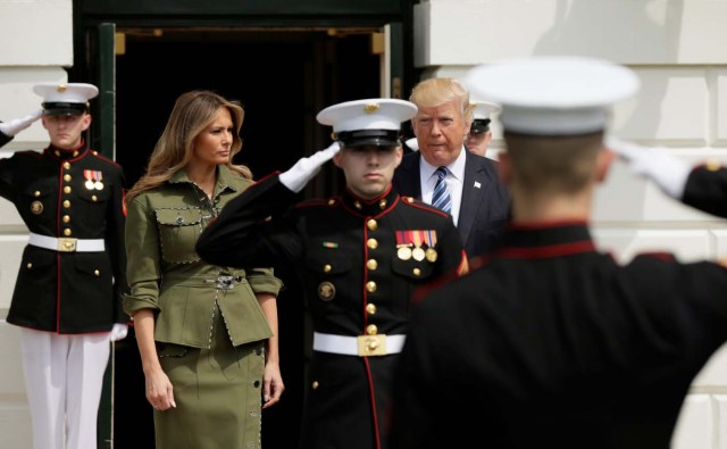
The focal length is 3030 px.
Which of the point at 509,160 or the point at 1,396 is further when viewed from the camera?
the point at 1,396

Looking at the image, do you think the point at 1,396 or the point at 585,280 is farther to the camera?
the point at 1,396

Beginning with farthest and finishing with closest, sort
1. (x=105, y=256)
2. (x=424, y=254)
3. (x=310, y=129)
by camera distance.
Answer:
(x=310, y=129) > (x=105, y=256) > (x=424, y=254)

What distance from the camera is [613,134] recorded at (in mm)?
14586

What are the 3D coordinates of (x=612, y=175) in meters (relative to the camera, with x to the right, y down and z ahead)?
(1.21, -0.24, 14.71)

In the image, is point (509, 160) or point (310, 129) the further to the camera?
point (310, 129)

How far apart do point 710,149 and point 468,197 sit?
11.2 ft

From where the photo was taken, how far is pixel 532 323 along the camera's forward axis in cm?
484

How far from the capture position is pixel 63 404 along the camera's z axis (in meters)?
13.0

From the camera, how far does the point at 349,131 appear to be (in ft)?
29.3

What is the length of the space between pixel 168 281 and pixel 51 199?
1.92m

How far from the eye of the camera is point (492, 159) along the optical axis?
12828 millimetres

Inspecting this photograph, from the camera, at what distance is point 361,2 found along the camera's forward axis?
1510cm

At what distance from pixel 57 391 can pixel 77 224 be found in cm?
72

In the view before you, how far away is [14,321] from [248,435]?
87.5 inches

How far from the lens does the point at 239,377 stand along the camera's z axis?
11102 mm

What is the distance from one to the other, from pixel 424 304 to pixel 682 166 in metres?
1.10

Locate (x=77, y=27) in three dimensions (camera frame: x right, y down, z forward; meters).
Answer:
(-1.39, -0.96, 14.74)

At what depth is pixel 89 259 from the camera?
42.8 feet

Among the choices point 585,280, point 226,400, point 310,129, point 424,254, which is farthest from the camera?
point 310,129

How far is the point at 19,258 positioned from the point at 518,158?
31.3 feet

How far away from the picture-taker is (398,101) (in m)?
9.12

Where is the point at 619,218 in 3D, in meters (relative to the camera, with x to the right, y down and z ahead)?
(1.24, -0.03, 14.70)
